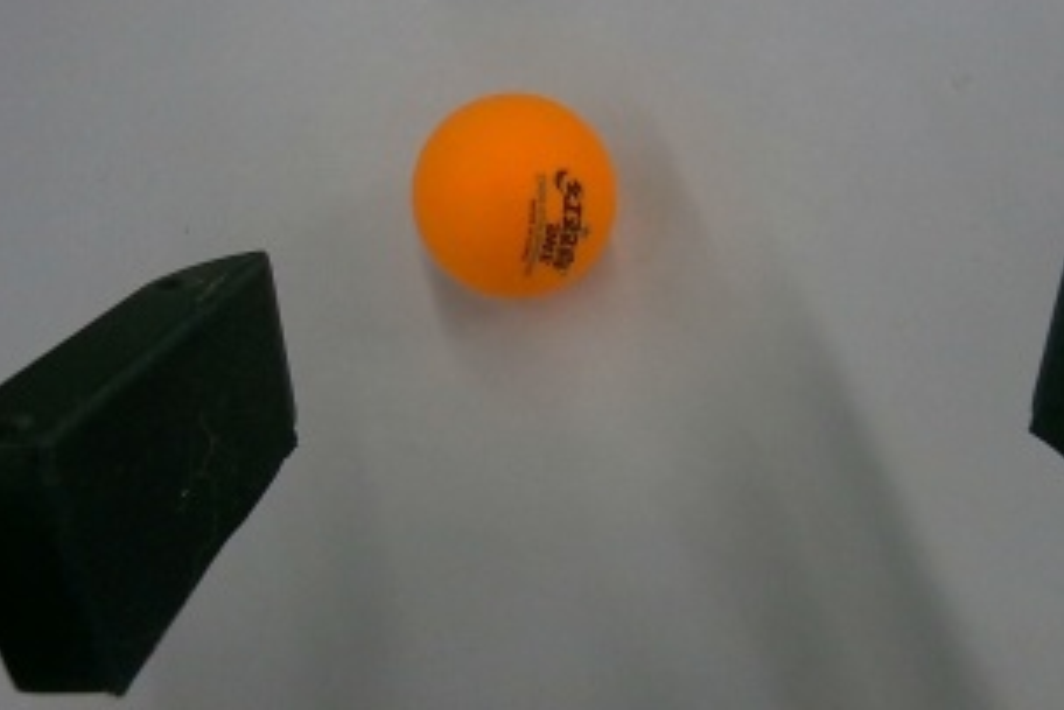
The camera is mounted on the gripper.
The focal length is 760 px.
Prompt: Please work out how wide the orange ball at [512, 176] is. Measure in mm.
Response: 37 millimeters

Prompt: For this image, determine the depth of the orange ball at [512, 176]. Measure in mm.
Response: 133 millimeters

